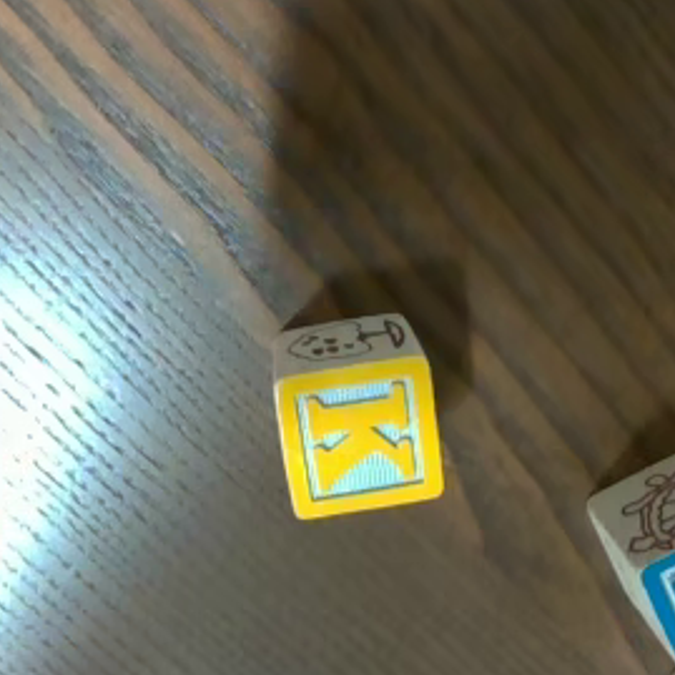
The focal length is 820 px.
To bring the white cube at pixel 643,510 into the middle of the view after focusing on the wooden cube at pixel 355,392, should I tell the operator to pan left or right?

right

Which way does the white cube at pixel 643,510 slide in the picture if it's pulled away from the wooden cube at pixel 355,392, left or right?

right

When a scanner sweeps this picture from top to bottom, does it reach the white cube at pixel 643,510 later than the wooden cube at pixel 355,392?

yes

